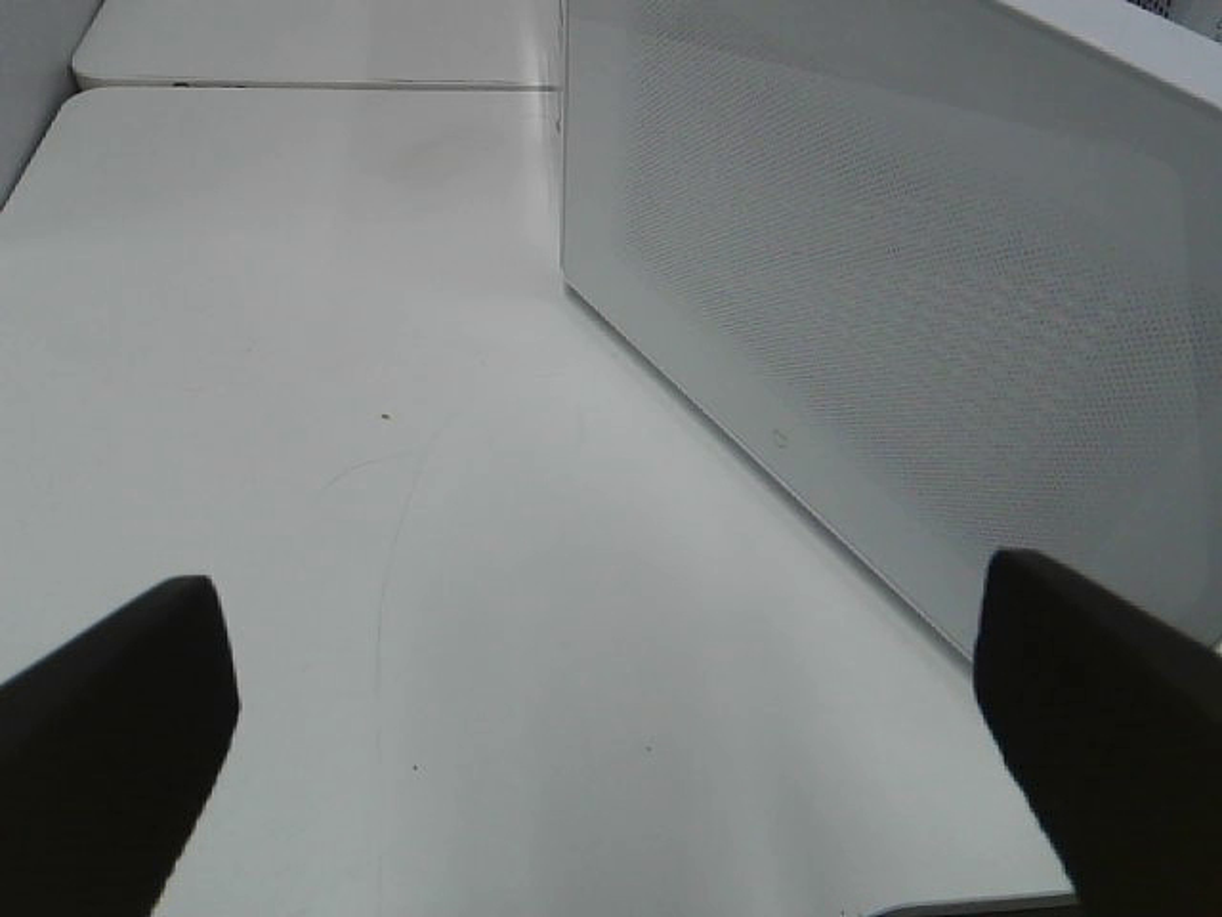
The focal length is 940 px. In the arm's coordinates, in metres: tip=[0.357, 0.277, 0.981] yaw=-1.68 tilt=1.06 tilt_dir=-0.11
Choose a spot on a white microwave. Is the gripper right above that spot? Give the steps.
White microwave: pixel (909, 234)
Where the gripper would land: below the picture
Error right in the picture: about 0.106 m
Error up in the picture: about 0.202 m
Picture right, in the arm's axes = (cos(yaw), sin(yaw)) = (cos(-1.68), sin(-1.68)) = (-0.109, -0.994)
Picture up, in the arm's axes = (-sin(yaw), cos(yaw)) = (0.994, -0.109)
Move = error right * picture right + error up * picture up = 0.106 * (-0.109, -0.994) + 0.202 * (0.994, -0.109) = (0.189, -0.127) m
Goal = tip + move = (0.357, 0.277) + (0.189, -0.127) = (0.546, 0.150) m
Distance to move = sqrt(0.189^2 + (-0.127)^2) = 0.228 m
Lined up (within 0.02 m)? 0.228 >= 0.02, so no
